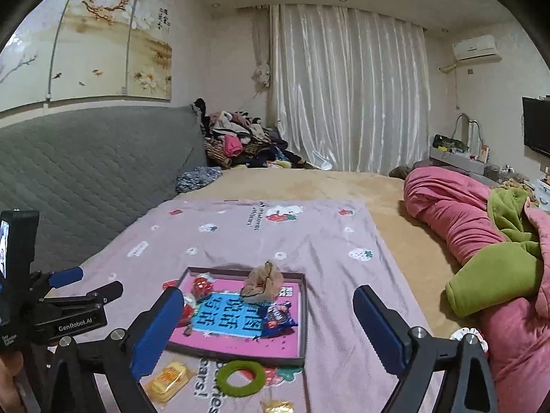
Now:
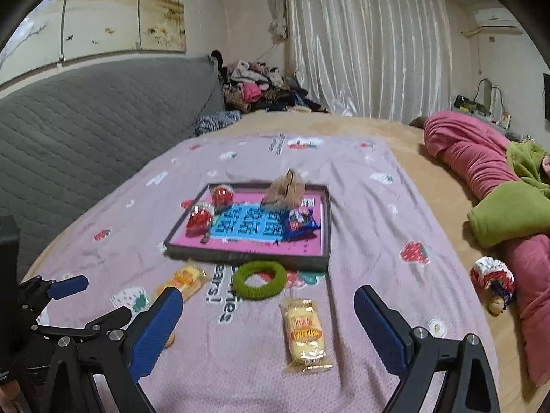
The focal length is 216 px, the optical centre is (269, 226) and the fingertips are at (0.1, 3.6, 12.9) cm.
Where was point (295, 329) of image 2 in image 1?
out of view
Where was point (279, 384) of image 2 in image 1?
out of view
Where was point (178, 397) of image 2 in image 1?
out of view
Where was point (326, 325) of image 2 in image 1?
out of view
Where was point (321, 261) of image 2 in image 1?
[298, 361]
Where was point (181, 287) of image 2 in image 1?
[170, 384]
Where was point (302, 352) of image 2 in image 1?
out of view
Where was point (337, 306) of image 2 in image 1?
[311, 404]
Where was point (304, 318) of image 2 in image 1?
out of view
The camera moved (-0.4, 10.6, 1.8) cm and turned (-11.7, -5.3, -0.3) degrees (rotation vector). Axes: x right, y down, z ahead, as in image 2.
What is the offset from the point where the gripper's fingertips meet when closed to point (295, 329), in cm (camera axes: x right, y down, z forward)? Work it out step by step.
Same point in image 1: out of view, so can't triangulate
Depth ≈ 23.0 cm
Right of the camera ≈ 3.0 cm
Down from the camera ≈ 12.0 cm
From the fingertips = (right, down, depth) − fingertips = (3.0, 12.0, 23.0) − (0.1, 3.6, 12.9) = (2.9, 8.4, 10.1) cm
If I closed now, would that point be between the fingertips? no
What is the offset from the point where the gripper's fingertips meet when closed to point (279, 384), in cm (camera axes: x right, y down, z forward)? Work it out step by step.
Same point in image 1: out of view, so can't triangulate
Depth ≈ 19.4 cm
Right of the camera ≈ 1.0 cm
Down from the camera ≈ 17.7 cm
From the fingertips = (right, down, depth) − fingertips = (1.0, 17.7, 19.4) − (0.1, 3.6, 12.9) = (0.9, 14.1, 6.5) cm
If I closed now, would that point be between the fingertips? no
